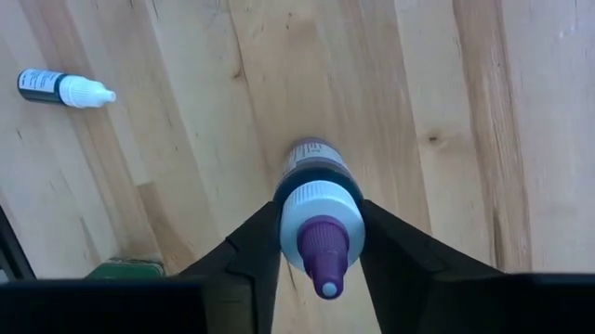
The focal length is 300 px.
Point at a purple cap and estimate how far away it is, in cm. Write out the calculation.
Location: (323, 237)
Edge pixels: (323, 215), (323, 297)
Size in the image = 297 - 215 = 82 px
True size: about 2.2 cm
Distance from the camera = focal length * true size / size in the image = 300 * 2.2 / 82 = 8.0 cm
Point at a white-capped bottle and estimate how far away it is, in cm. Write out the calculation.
Location: (46, 86)
Edge pixels: (64, 104), (69, 74)
Size in the image = sqrt((69 - 64)^2 + (104 - 74)^2) = 30 px
True size: about 1.6 cm
Distance from the camera = focal length * true size / size in the image = 300 * 1.6 / 30 = 16.0 cm
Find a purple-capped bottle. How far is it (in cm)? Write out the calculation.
Location: (319, 194)
Edge pixels: (281, 223), (360, 214)
Size in the image = sqrt((360 - 281)^2 + (223 - 214)^2) = 80 px
True size: about 2.3 cm
Distance from the camera = focal length * true size / size in the image = 300 * 2.3 / 80 = 8.6 cm
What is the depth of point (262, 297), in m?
0.071
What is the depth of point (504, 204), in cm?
18.4
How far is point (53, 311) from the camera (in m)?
0.035
